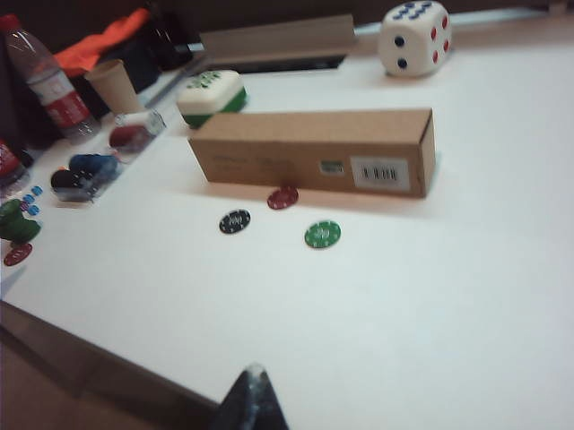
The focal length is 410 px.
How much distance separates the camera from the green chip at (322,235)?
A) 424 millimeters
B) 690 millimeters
A
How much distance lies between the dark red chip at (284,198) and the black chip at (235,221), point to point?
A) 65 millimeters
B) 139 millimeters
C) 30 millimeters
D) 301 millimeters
A
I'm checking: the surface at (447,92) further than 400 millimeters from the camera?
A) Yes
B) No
A
